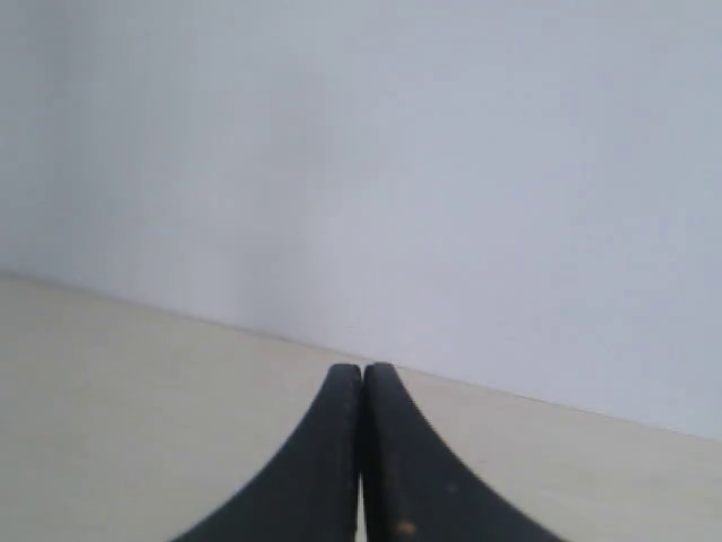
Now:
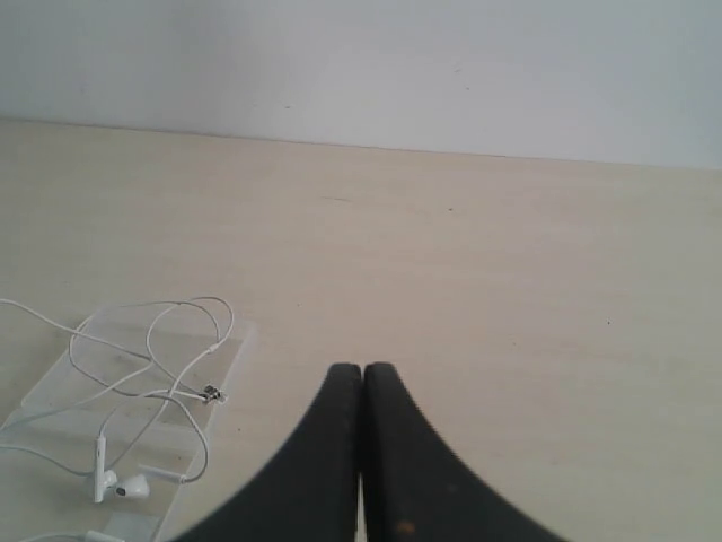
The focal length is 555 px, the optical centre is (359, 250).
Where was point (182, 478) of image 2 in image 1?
out of view
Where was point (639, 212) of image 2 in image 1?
[660, 488]
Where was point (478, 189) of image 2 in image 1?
[511, 435]
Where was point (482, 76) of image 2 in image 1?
[523, 330]
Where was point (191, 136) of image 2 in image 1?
[264, 335]
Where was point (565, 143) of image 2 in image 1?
[598, 397]
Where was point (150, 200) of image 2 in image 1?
[223, 409]
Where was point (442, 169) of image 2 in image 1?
[480, 406]
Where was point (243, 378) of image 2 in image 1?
out of view
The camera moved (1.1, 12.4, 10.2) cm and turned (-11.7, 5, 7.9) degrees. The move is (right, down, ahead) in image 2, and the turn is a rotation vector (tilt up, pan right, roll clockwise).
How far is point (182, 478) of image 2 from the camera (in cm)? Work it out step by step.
In image 1: out of view, so can't triangulate
Depth ≈ 30.0 cm
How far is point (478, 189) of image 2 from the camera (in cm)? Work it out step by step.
In image 1: (511, 435)
Lens distortion: small
Corrected for the turn = (511, 435) rotated by (11.7, -5, -7.9) degrees = (470, 296)
Parallax in y = 296 - 189 = 107 px
Pixels from centre = 296 - 250 = 46 px
Depth = (focal length × move down - pixels from centre × move ahead) / parallax = (555 × 12.4 - 46 × 10.2) / 107 = (6882 - 469.2) / 107 = 6412.8 / 107 = 59.9 cm
